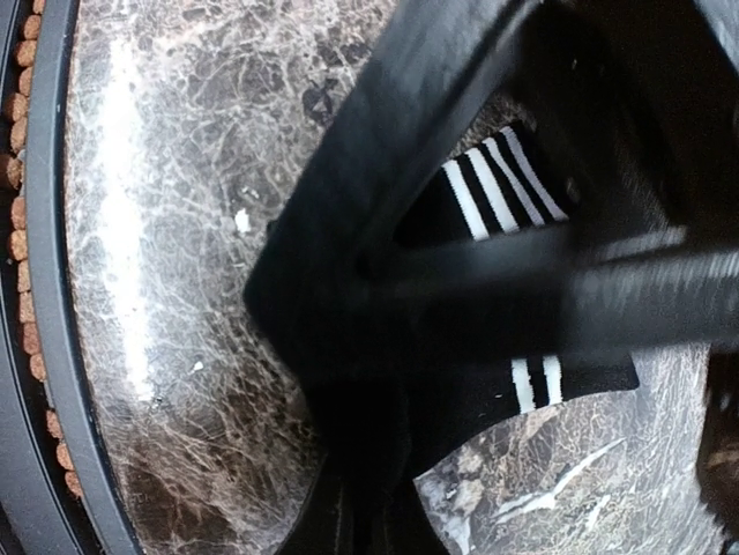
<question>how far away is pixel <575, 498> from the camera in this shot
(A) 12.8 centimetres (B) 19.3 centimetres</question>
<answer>(A)</answer>
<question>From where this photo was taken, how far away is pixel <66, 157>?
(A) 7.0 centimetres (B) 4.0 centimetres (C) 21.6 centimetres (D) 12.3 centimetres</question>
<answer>(A)</answer>
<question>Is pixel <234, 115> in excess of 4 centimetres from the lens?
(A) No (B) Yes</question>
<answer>(B)</answer>
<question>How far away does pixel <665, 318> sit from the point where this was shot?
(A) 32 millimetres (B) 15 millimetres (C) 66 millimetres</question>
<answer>(A)</answer>
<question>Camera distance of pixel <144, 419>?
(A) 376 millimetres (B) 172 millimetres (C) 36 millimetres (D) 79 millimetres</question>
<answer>(D)</answer>
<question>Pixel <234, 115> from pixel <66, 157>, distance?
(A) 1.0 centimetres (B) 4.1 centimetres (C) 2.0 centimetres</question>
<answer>(B)</answer>
